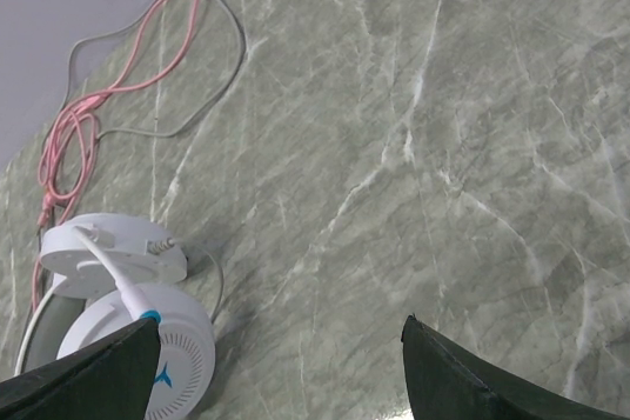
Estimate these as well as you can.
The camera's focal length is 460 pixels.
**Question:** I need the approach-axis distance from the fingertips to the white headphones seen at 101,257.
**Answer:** About 99 millimeters along the axis.

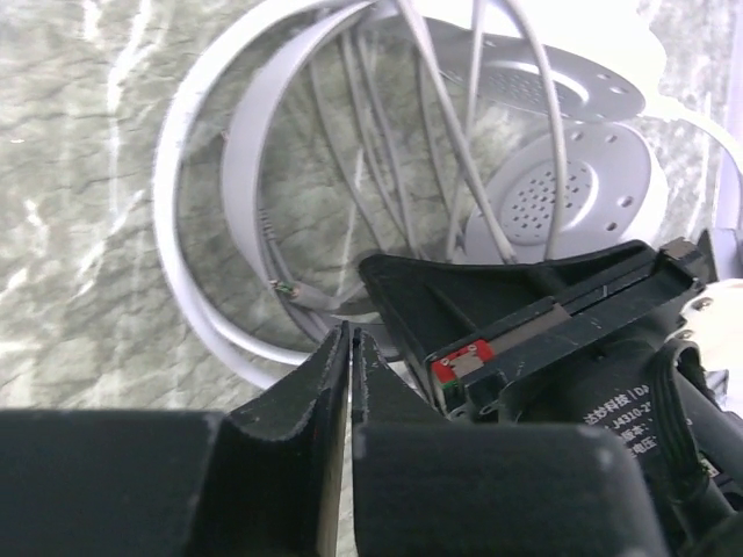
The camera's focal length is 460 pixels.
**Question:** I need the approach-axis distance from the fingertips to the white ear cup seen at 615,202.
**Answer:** About 76 millimeters along the axis.

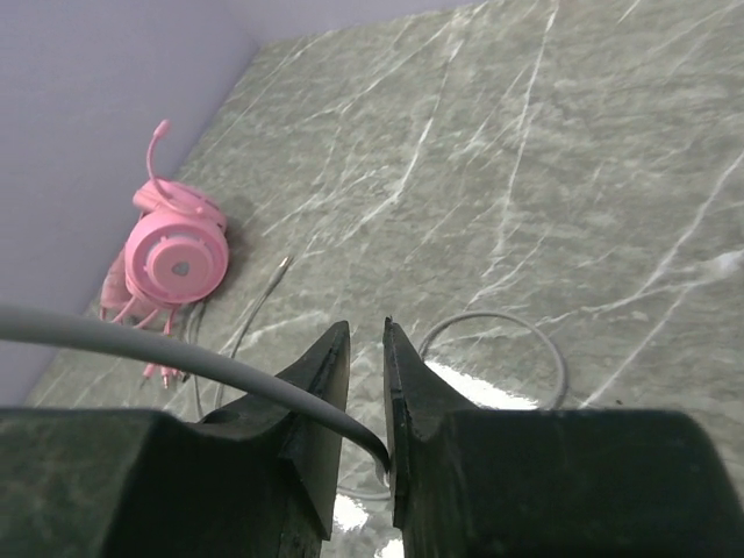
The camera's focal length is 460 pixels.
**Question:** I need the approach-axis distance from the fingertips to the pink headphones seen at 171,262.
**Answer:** About 230 millimeters along the axis.

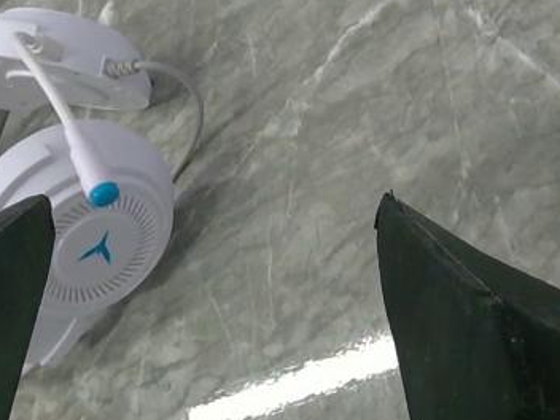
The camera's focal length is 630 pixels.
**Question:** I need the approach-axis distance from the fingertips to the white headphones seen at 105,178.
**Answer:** About 31 millimeters along the axis.

